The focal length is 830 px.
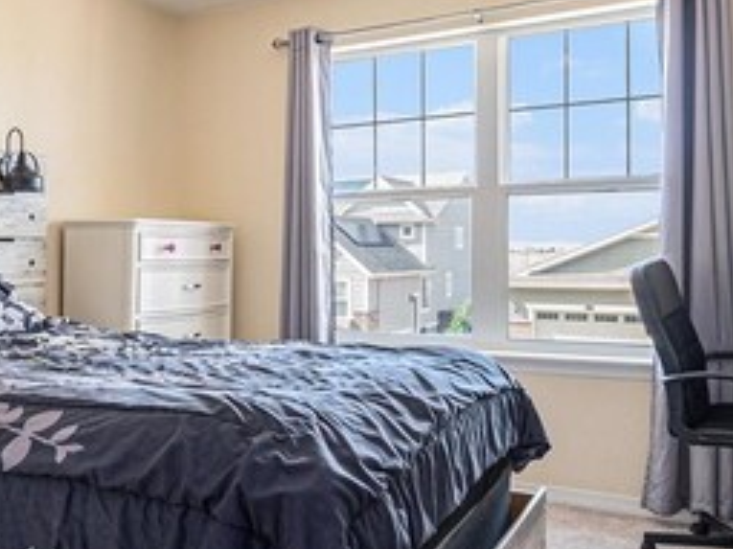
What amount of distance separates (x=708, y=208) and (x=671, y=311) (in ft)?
2.12

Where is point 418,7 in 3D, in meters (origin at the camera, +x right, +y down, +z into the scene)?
(0.23, -1.35, 4.25)

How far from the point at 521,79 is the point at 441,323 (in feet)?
4.14

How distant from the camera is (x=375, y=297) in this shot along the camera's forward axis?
15.1ft

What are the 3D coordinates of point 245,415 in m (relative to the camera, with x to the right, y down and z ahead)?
(-0.23, 0.26, 1.52)

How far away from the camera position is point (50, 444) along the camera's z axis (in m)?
1.54

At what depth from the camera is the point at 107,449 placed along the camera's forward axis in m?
1.49

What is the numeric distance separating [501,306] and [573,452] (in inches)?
28.9

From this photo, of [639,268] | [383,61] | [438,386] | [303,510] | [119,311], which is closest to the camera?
[303,510]

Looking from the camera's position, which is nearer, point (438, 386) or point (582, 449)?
point (438, 386)

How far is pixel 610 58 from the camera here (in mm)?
4086

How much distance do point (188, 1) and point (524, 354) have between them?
2.60 meters

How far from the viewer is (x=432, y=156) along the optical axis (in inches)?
173

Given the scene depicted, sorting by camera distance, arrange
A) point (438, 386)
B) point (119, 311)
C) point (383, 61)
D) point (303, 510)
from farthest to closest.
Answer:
point (383, 61) → point (119, 311) → point (438, 386) → point (303, 510)

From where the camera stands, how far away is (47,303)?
12.7ft

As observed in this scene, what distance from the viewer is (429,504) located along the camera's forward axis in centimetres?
178

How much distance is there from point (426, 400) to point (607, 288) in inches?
92.9

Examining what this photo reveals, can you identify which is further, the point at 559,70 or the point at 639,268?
the point at 559,70

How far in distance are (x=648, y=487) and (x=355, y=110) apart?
2.29m

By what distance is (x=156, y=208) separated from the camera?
466 cm

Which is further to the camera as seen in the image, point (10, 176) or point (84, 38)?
point (84, 38)

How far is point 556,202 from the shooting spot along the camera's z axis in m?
4.18

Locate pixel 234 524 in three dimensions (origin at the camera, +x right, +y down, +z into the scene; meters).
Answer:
(-0.22, 0.40, 1.35)
